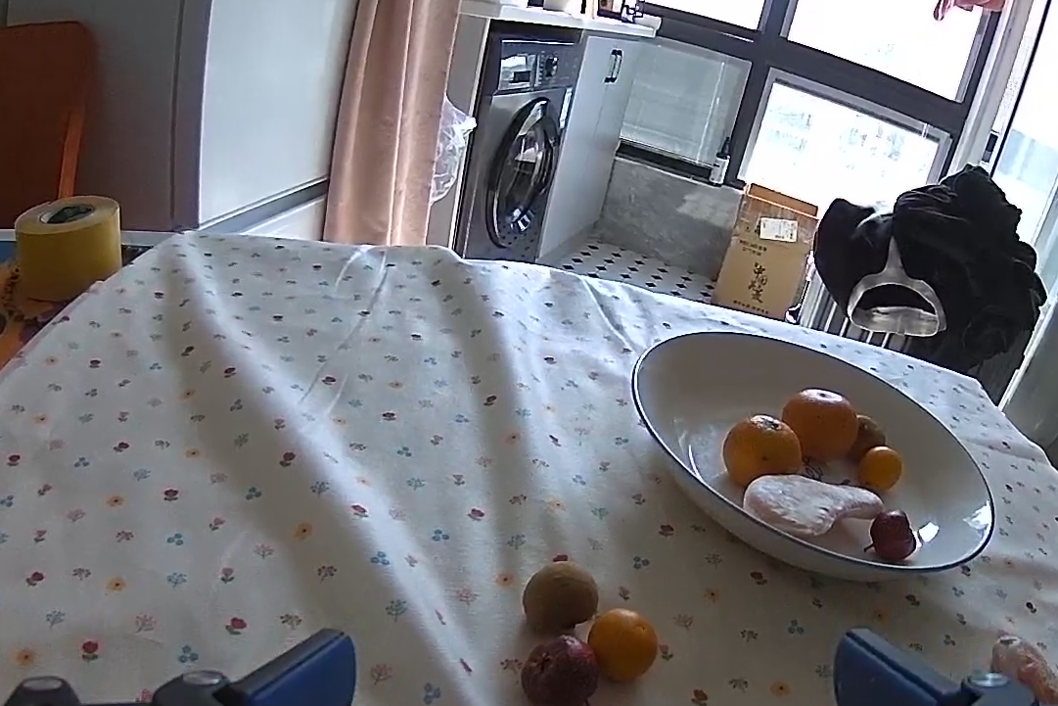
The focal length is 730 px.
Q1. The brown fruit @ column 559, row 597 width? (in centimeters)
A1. Approximately 2.8 cm.

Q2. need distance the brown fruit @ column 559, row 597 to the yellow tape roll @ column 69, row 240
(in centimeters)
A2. My estimate is 39.7 cm.

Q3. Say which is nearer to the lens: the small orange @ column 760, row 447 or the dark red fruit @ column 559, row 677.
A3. Should be the dark red fruit.

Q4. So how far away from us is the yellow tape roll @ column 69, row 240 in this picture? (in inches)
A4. 14.5 in or so.

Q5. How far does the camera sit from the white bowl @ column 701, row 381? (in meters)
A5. It's roughly 0.417 m from the lens.

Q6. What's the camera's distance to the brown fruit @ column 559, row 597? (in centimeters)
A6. 26.1 cm from the camera.

